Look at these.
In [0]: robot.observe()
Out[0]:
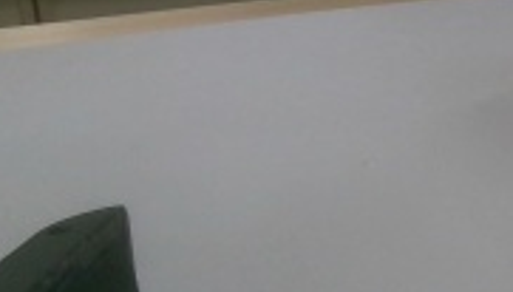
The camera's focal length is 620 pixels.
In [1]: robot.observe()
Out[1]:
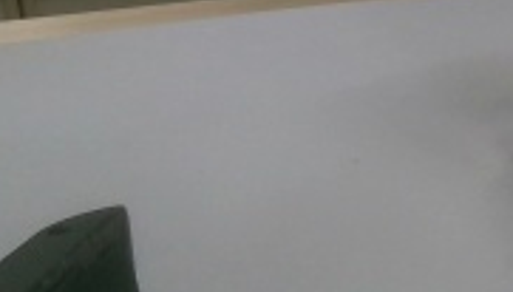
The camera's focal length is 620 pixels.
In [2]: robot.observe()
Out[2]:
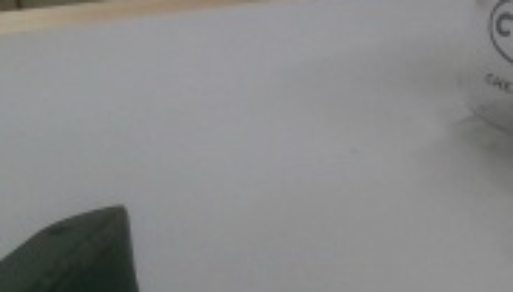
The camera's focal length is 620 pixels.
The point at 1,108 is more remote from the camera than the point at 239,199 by 60 mm.
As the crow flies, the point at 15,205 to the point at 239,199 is 82 mm.
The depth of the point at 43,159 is 269 mm.
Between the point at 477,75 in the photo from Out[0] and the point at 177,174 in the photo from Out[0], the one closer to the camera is the point at 177,174 in the photo from Out[0].
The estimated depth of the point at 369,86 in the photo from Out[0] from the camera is 363 mm.
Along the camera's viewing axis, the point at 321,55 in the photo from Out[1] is 393 mm out.
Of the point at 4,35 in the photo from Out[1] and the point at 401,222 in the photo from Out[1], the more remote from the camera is the point at 4,35 in the photo from Out[1].
